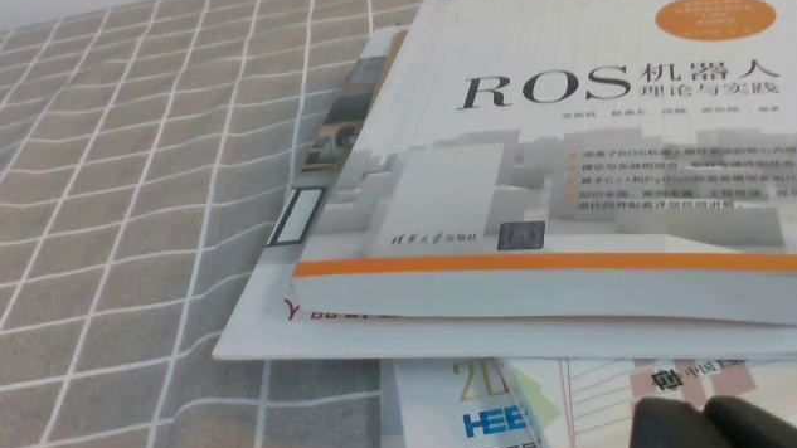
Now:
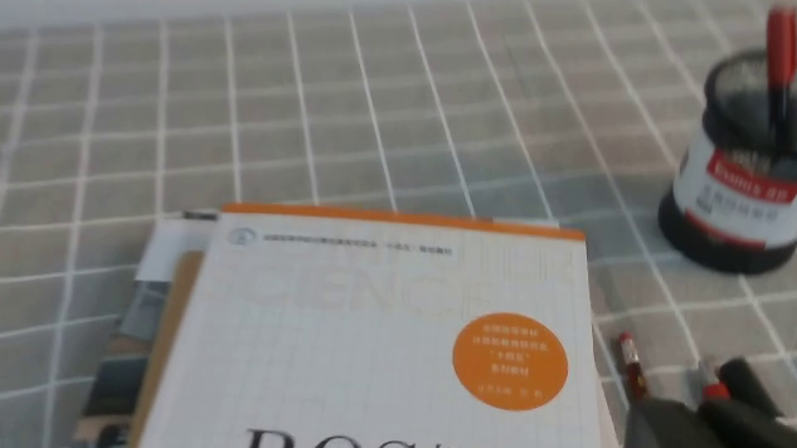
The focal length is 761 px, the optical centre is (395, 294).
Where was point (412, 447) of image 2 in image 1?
[623, 68]
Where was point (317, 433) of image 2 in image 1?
[531, 72]
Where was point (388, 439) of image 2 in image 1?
[599, 67]
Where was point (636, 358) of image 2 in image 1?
out of view
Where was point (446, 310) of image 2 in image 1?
[646, 0]
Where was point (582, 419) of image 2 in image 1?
[794, 37]
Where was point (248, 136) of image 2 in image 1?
hidden
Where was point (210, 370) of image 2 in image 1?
[430, 58]
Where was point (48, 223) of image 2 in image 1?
[281, 70]
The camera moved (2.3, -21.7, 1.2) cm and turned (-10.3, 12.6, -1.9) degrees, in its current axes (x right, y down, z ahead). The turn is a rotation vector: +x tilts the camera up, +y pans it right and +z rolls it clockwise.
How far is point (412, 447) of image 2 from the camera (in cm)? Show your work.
Match in image 1: (623, 68)
Lens distortion: small
Without the rotation = (623, 68) rotated by (10.3, -12.6, 1.9) degrees = (468, -72)
Parallax in y = -72 - 447 = -519 px
Pixels from centre = -72 - 294 = -366 px
Depth = (focal length * move down - pixels from centre * move ahead) / parallax = (761 * (-21.7) - (-366) * 1.2) / (-519) = (-16513.7 - (-439.2)) / (-519) = -16074.5 / (-519) = 31.0 cm
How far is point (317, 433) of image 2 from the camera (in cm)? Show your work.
Match in image 1: (531, 72)
Lens distortion: small
Without the rotation = (531, 72) rotated by (10.3, -12.6, 1.9) degrees = (375, -79)
Parallax in y = -79 - 433 = -512 px
Pixels from centre = -79 - 294 = -373 px
Depth = (focal length * move down - pixels from centre * move ahead) / parallax = (761 * (-21.7) - (-373) * 1.2) / (-512) = (-16513.7 - (-447.6)) / (-512) = -16066.1 / (-512) = 31.4 cm
